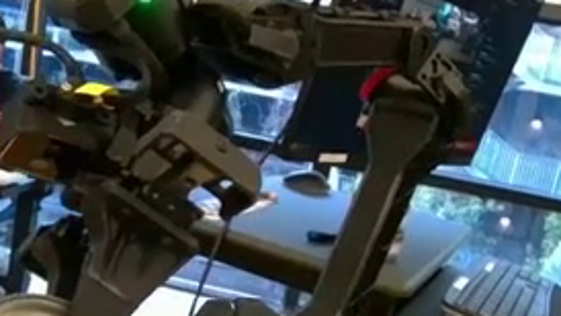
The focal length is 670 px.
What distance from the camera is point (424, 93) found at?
0.610m

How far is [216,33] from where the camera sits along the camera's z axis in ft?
1.258

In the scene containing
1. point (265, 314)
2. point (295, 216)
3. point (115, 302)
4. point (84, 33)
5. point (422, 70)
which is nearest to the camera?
point (265, 314)

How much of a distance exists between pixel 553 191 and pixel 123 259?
3.612 m

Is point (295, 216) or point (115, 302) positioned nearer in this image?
point (115, 302)

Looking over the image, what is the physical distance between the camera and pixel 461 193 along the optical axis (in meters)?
3.633

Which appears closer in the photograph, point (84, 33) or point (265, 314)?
point (265, 314)

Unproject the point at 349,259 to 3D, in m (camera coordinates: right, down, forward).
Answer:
(0.061, 0.095, 0.626)

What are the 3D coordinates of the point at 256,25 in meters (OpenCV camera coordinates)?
(-0.015, -0.075, 0.391)

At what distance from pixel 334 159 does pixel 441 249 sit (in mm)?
284

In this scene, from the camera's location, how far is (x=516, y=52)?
53.62 inches

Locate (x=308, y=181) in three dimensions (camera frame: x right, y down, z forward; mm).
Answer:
(49, 49, 1360)

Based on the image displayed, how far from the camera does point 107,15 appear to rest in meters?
0.334

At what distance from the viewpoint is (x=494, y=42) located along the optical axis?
1279 mm

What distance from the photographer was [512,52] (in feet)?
4.421

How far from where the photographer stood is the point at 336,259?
0.631 metres

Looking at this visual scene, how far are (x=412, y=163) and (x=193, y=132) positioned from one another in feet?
1.148

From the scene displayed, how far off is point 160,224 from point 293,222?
0.797 meters

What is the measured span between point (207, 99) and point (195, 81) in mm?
19

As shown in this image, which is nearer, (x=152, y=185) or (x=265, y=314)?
(x=265, y=314)

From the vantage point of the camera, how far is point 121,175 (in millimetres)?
335

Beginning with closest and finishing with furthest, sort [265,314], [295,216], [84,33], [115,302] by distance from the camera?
1. [265,314]
2. [115,302]
3. [84,33]
4. [295,216]
